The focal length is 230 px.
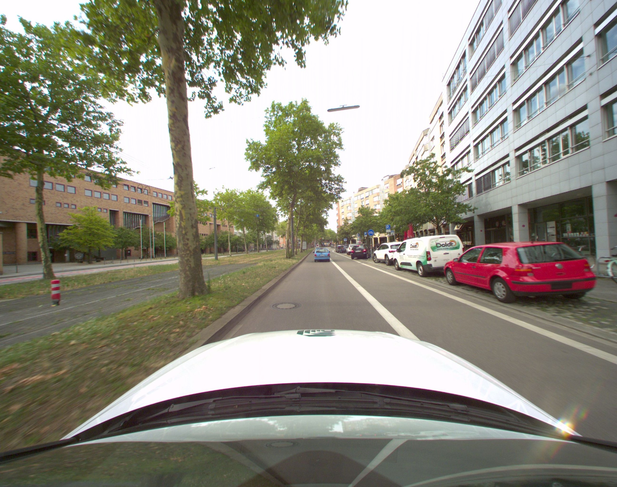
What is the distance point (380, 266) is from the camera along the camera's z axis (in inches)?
632

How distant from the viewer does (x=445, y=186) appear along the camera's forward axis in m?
21.1

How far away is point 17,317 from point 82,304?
1462mm

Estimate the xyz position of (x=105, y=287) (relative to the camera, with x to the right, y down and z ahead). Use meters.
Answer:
(-9.91, 2.13, 11.04)

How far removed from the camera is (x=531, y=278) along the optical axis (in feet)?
16.8

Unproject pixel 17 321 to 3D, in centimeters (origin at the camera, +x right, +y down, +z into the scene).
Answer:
(-753, 200, 588)

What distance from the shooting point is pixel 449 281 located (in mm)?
8310

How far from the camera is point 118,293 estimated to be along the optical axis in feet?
30.9

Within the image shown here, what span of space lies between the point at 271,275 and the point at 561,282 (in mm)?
9196

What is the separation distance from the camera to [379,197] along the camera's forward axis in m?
76.9

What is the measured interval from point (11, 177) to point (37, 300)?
7588 millimetres

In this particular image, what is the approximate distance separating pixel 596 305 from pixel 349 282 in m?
6.33

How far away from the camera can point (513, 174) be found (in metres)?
16.6

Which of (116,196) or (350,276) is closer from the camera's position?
(350,276)

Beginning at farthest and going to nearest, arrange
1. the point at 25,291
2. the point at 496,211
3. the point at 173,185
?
1. the point at 496,211
2. the point at 25,291
3. the point at 173,185

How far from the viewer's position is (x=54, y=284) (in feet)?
38.6

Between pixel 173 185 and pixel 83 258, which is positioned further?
pixel 83 258

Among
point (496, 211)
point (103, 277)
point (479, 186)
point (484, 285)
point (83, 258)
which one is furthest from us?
point (83, 258)

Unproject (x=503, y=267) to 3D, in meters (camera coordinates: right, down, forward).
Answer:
(4.67, 0.62, 5.65)

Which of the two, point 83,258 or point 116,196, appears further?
point 116,196

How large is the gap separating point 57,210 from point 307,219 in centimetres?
5100

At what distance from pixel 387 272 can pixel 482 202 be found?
15.3m

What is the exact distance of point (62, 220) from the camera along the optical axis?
47311mm
